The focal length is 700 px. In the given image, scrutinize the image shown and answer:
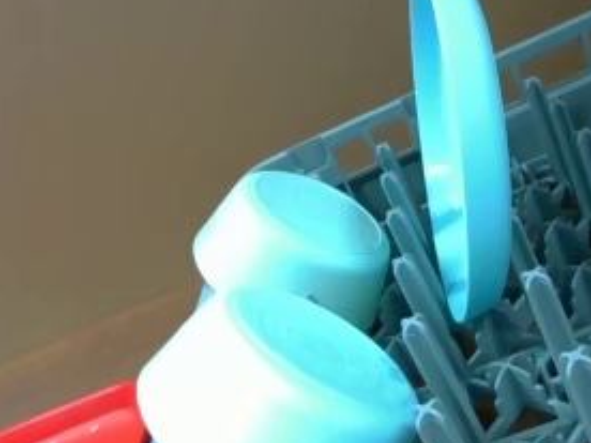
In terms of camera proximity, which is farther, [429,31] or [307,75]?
[307,75]

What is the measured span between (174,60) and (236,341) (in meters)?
0.385

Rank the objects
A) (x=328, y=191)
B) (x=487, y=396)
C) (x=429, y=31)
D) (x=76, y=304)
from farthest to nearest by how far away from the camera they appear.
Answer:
(x=76, y=304) → (x=328, y=191) → (x=429, y=31) → (x=487, y=396)

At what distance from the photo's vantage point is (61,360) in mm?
669

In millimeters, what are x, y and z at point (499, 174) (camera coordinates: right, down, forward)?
(83, -19, 278)

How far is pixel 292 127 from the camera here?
608mm

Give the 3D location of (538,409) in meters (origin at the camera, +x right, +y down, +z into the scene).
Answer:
(0.116, 0.090, 0.324)

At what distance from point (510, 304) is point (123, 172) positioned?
0.379 metres

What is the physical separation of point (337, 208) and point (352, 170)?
0.399 feet

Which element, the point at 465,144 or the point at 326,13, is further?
the point at 326,13

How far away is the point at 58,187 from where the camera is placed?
639 mm

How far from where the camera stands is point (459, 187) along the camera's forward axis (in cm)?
28.3

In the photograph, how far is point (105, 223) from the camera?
25.76 inches

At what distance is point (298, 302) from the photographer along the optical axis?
12.30 inches

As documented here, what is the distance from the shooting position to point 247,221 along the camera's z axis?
1.250ft

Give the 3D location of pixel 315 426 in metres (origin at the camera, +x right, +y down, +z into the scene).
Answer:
(0.007, 0.071, 0.241)

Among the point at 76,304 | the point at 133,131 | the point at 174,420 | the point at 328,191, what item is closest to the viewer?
the point at 174,420

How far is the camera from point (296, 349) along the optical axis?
0.864 feet

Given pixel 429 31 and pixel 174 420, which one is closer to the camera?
pixel 174 420

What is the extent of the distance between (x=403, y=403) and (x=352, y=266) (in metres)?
0.111

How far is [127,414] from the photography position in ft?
1.690

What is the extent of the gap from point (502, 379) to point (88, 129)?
0.432 m

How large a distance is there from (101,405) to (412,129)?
0.313m
